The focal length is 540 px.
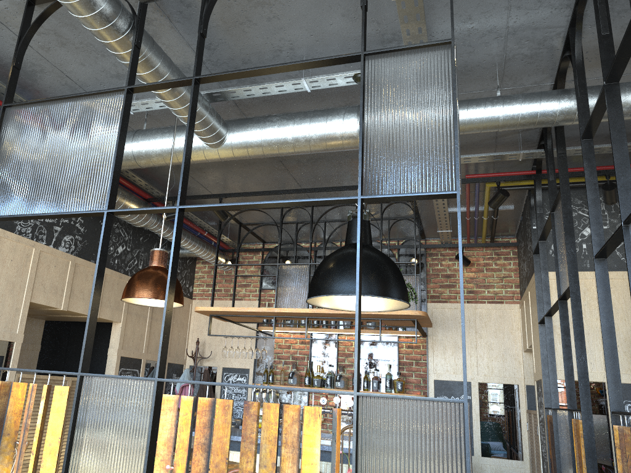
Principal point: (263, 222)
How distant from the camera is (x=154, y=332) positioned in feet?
21.7

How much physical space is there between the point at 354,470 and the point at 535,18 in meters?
2.40

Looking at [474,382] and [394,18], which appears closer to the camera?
[394,18]

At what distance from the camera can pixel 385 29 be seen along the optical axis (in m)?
2.95

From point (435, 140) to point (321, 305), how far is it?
4.37 ft

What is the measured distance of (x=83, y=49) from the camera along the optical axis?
3324 millimetres

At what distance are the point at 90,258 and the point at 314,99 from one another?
10.0 ft

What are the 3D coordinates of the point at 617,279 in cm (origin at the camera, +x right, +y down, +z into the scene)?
(287, 47, 440)

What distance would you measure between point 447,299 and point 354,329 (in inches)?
45.7

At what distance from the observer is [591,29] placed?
283 cm

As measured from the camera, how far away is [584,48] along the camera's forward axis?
2.99 metres

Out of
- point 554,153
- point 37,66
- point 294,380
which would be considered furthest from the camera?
point 294,380

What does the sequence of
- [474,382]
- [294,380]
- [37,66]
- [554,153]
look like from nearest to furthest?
[37,66] → [554,153] → [474,382] → [294,380]

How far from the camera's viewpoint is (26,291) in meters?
4.70

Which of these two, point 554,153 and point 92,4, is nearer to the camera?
point 92,4

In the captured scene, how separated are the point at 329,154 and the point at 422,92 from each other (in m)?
2.56

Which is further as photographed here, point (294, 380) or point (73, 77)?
point (294, 380)

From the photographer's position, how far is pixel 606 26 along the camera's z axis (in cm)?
223

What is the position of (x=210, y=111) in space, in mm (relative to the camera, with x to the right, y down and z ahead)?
(-332, -688, 3353)

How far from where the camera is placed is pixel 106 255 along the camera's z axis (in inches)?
89.4

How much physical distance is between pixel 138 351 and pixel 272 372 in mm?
1675

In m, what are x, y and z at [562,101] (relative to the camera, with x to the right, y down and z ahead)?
(1.62, -0.65, 2.95)

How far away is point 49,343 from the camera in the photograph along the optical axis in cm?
704
